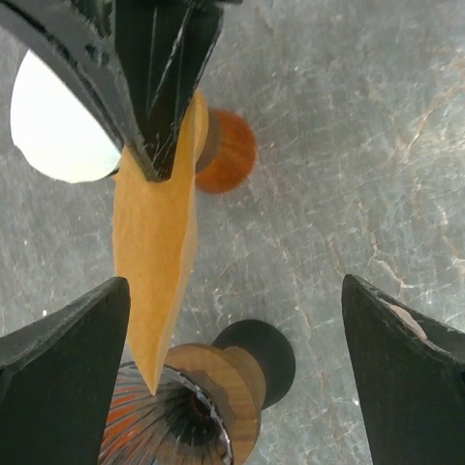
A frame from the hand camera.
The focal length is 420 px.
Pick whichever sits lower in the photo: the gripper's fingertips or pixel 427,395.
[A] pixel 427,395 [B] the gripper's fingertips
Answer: A
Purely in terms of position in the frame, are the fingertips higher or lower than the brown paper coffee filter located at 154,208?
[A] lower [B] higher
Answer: A
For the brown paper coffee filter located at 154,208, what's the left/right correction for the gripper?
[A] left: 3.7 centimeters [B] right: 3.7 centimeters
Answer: A
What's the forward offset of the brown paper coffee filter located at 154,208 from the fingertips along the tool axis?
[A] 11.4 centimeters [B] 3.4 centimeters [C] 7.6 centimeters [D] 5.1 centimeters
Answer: D
